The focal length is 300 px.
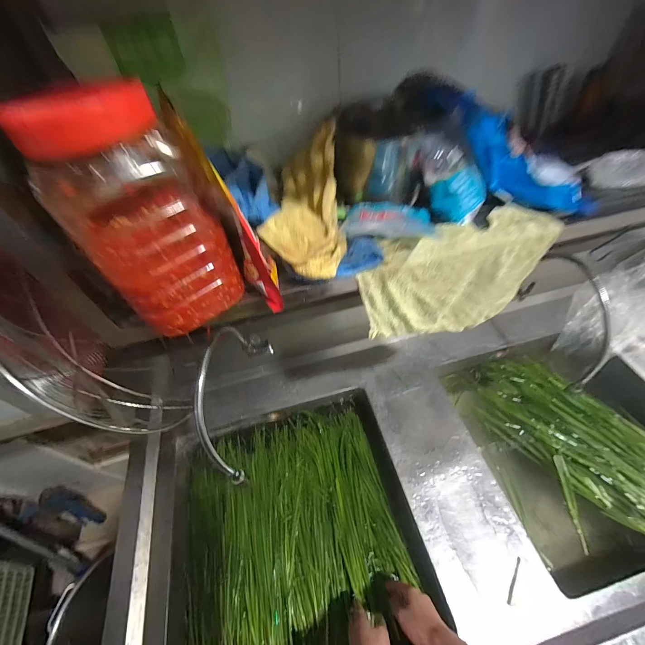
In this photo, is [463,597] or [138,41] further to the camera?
[463,597]

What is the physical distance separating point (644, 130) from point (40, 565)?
6.992 ft

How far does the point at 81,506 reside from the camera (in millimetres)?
1265

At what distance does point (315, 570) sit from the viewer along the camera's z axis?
25.71 inches

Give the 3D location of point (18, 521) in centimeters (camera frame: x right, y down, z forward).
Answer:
(-103.2, 67.5, 102.2)

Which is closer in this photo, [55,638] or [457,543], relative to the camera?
[457,543]

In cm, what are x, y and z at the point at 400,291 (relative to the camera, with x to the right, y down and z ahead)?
(10.6, -4.2, 41.2)

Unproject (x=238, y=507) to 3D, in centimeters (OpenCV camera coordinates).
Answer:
(-20.7, 45.3, 74.0)

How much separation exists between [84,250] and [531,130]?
2.476ft

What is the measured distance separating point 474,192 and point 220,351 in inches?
26.92

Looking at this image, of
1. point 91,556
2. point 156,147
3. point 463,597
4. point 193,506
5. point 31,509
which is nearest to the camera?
point 156,147

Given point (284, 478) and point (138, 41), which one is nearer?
point (138, 41)

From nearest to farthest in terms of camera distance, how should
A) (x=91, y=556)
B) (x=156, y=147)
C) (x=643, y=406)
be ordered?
(x=156, y=147) < (x=643, y=406) < (x=91, y=556)

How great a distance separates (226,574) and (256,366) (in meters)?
0.47

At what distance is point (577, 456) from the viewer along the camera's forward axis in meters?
0.77

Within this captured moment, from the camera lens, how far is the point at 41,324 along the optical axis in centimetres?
43.3

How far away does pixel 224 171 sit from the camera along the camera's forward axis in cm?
38.7

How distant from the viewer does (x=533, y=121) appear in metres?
0.57

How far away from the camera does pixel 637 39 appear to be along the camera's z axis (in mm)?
515

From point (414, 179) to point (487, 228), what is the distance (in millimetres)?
125

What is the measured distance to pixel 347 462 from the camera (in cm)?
77.9

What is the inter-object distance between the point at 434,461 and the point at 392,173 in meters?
0.60

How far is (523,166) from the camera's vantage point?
0.40 metres
